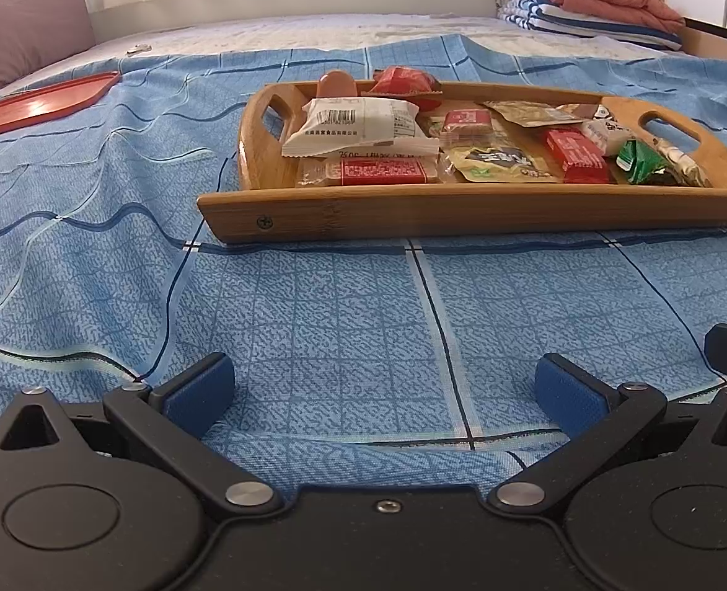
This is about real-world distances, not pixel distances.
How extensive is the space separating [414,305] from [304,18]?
145.1cm

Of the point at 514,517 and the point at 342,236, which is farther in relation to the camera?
the point at 342,236

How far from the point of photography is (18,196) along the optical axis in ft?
0.861

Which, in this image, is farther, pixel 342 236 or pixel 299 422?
pixel 342 236

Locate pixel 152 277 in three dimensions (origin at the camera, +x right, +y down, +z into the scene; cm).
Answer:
(-9.1, -0.6, 18.5)

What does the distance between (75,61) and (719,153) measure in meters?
1.453

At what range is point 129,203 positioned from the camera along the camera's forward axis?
0.715 ft

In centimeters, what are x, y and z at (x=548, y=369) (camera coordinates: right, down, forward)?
(5.4, 2.3, 12.9)

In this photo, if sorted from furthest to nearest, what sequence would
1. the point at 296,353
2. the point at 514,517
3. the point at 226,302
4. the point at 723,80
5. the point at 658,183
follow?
the point at 723,80 > the point at 658,183 > the point at 226,302 > the point at 296,353 > the point at 514,517

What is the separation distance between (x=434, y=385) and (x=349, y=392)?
28 millimetres

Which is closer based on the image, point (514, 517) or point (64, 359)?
point (514, 517)

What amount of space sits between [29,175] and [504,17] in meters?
1.574

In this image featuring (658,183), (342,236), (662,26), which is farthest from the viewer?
(662,26)

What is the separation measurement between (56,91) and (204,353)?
72.8cm

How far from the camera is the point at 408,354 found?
161 mm

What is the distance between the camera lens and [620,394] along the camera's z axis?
9.1 centimetres

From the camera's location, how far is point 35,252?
192 mm

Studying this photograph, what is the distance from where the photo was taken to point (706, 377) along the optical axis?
140 mm

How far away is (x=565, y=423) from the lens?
0.115m

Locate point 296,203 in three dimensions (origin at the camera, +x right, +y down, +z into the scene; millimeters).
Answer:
(-31, -41, 207)

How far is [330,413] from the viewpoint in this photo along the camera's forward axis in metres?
0.142

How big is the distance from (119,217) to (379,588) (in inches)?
8.93

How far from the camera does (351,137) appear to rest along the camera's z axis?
266 millimetres
